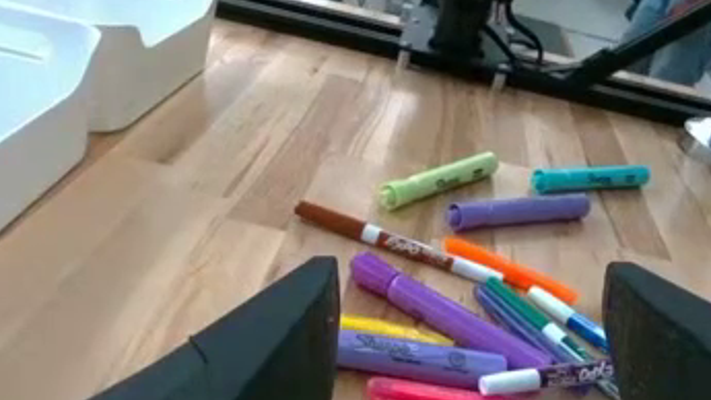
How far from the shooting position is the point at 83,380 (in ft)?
0.97

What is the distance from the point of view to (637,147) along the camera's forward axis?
0.65 metres

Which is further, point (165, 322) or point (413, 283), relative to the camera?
point (413, 283)

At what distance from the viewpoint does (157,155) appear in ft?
1.54

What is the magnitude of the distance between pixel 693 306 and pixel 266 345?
0.06 meters

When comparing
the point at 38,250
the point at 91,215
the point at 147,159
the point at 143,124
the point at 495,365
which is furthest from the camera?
the point at 143,124

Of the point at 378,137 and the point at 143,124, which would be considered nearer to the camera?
the point at 143,124

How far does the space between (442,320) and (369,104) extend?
311mm

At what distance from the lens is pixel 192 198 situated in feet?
1.41

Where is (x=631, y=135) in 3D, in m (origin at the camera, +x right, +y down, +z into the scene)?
(0.289, -0.068, 0.671)

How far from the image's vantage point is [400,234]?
436 millimetres

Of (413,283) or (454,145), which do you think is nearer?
(413,283)

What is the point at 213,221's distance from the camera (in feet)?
1.36

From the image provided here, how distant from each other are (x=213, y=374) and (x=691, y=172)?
0.65m

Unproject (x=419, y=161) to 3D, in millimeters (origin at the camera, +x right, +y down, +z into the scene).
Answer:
(52, -31, 532)

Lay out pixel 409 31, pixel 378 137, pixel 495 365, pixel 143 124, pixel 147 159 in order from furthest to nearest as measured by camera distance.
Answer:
pixel 409 31 → pixel 378 137 → pixel 143 124 → pixel 147 159 → pixel 495 365

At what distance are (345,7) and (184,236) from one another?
19.48 inches

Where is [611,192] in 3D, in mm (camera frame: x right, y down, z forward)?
(216, -6, 543)

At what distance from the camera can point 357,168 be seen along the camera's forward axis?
1.655ft

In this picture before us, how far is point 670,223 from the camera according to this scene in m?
0.51

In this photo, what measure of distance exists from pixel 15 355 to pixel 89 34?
0.21m

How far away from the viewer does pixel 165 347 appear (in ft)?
1.05

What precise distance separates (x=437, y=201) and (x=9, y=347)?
0.28 m
